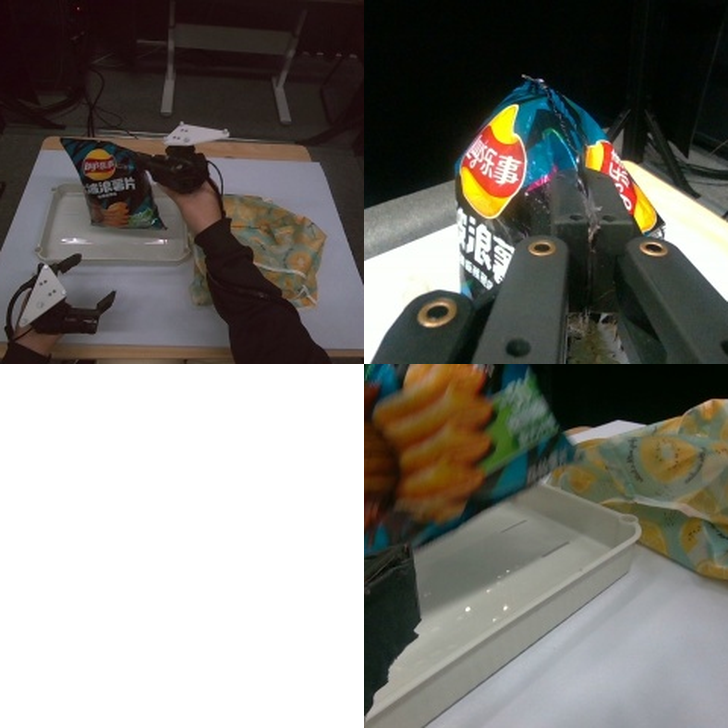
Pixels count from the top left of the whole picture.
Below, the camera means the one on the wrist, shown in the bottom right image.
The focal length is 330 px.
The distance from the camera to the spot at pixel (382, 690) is 20.0 cm.
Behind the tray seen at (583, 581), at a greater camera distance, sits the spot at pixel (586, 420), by 114.4 cm.
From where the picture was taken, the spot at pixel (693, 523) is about 26.5 cm away.
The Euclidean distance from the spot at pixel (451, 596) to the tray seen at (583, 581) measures 11.0 cm.
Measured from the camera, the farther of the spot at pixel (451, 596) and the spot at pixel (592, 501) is the spot at pixel (592, 501).
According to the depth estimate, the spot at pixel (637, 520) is 28.4 cm from the camera.
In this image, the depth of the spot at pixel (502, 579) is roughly 28.4 cm.
